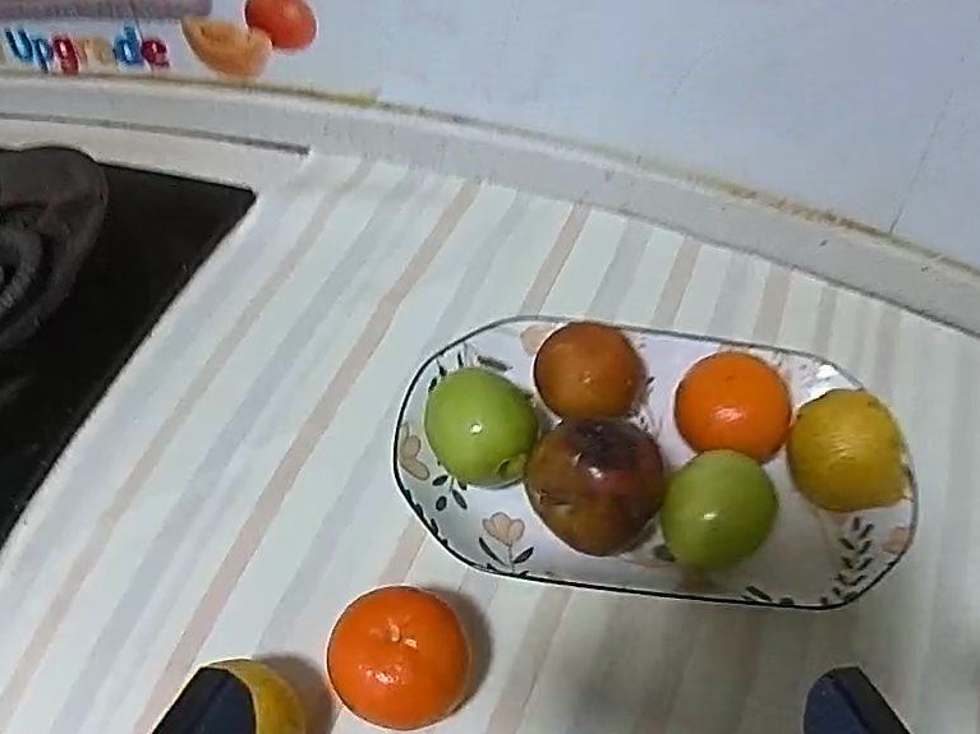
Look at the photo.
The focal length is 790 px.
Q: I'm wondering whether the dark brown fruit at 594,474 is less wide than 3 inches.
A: Yep.
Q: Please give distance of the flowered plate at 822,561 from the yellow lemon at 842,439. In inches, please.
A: 2.6 inches.
